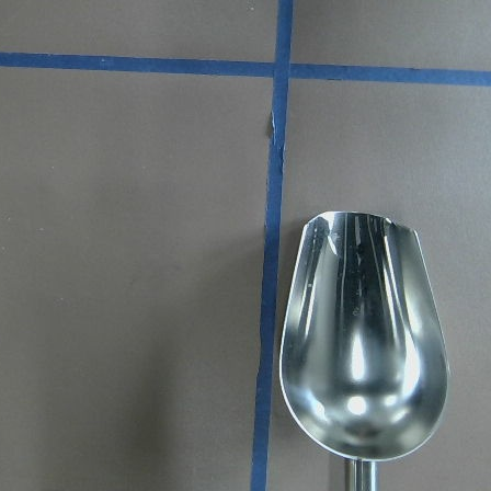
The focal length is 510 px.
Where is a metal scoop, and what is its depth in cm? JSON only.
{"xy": [363, 339], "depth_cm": 31.8}
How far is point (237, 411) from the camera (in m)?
0.339
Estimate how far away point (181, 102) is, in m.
0.348
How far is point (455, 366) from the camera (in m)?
0.333
